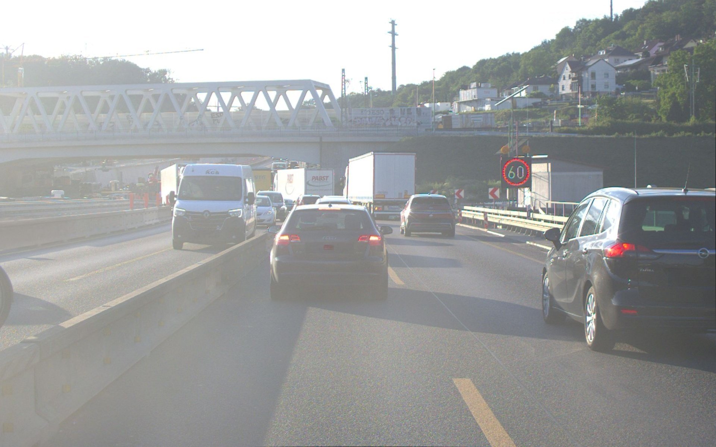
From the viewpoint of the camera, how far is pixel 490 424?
28.4 feet

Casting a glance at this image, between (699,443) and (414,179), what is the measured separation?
66.1 m

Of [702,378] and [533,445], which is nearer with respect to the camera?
[533,445]

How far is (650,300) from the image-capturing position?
37.5 ft

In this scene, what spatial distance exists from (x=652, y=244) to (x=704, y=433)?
3230mm

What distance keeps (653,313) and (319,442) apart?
4460mm

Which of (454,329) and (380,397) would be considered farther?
(454,329)

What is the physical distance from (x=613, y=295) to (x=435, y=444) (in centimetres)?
506

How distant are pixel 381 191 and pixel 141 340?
6245 cm

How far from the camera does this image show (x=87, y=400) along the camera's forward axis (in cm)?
881

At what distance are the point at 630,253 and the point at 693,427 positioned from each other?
308cm

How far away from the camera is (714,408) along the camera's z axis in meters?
9.43

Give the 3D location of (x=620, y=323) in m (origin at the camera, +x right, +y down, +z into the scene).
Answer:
(2.44, 0.95, 11.79)

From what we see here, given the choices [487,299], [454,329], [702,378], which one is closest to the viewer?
[702,378]

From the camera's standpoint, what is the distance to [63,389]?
8357 millimetres

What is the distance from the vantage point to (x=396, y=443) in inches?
313

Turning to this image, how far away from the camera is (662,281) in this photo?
11327mm

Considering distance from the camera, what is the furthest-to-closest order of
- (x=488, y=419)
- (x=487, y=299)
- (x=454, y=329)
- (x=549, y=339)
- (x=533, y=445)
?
(x=487, y=299), (x=454, y=329), (x=549, y=339), (x=488, y=419), (x=533, y=445)

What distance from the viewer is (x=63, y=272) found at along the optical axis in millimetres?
24723

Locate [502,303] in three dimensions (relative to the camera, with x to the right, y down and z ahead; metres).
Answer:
(2.15, 1.23, 18.68)

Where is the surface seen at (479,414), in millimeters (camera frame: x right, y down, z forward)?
(883, 1382, 9094)

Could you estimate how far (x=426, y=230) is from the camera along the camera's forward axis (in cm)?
4725

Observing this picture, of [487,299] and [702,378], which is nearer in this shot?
[702,378]
